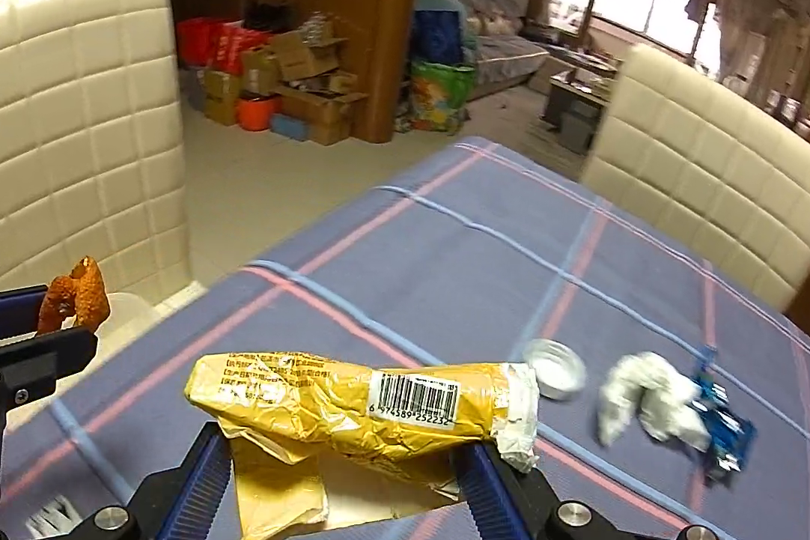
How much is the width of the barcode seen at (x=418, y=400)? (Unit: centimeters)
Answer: 1.1
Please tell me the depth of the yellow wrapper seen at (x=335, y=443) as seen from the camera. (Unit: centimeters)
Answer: 10.1
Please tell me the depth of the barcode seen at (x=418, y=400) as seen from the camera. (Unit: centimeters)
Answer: 10.1
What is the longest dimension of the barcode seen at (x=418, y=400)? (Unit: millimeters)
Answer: 20
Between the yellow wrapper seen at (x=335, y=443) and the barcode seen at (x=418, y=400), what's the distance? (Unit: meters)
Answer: 0.021
